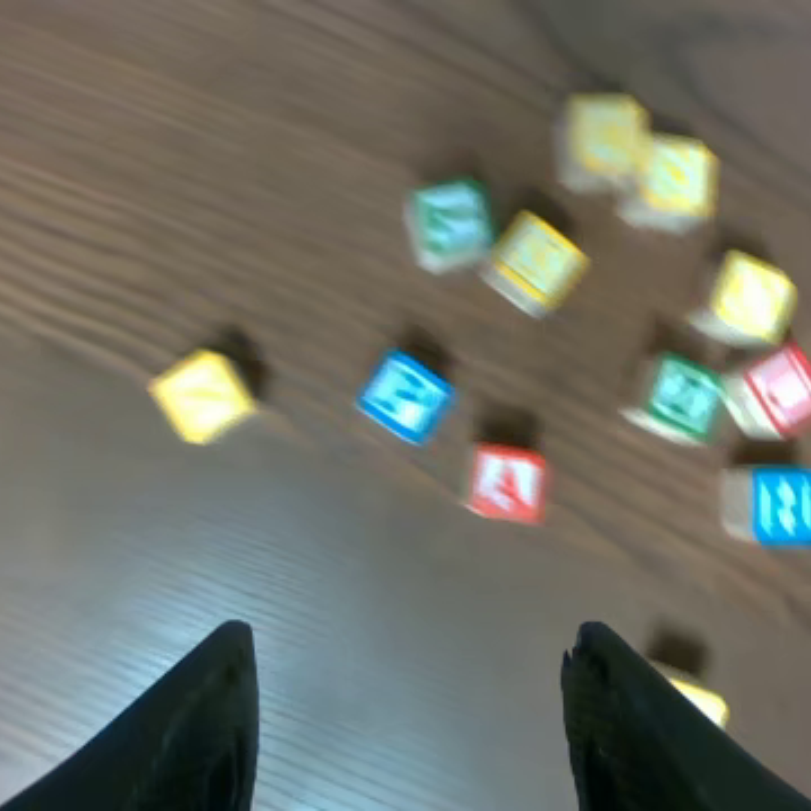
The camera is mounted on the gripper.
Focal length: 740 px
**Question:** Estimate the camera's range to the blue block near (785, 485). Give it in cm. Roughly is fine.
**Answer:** Approximately 33 centimeters.

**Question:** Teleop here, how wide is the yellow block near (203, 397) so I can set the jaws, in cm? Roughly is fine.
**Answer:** Approximately 3 centimeters.

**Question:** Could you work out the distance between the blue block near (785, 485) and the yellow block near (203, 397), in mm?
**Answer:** Approximately 259 millimeters.

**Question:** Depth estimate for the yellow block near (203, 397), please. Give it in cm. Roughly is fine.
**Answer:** Approximately 31 centimeters.

